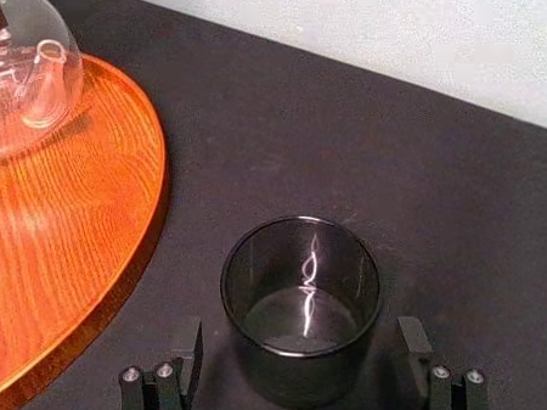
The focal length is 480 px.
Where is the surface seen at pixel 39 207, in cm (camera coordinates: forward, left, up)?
(29.6, 14.4, -0.1)

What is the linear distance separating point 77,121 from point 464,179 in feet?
0.901

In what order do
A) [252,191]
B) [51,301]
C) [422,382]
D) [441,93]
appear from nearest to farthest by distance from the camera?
[422,382]
[51,301]
[252,191]
[441,93]

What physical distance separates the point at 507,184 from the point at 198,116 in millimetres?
218

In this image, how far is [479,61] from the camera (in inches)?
13.27

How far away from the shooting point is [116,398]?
225 millimetres

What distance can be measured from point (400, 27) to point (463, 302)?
21.1cm

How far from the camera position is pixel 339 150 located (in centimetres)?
32.7

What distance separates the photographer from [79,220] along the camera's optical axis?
28.9 cm

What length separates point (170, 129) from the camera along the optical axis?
346 millimetres

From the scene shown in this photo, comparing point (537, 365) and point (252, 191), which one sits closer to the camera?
point (537, 365)

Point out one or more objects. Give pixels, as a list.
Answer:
- glass (303, 296)

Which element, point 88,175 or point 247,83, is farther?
point 247,83

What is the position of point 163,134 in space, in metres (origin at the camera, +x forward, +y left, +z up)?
(0.343, 0.079, 0.051)

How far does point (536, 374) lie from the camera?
0.738ft

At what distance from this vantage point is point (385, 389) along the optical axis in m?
0.224

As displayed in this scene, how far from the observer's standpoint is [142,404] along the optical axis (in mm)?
147

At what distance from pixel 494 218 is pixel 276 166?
139mm
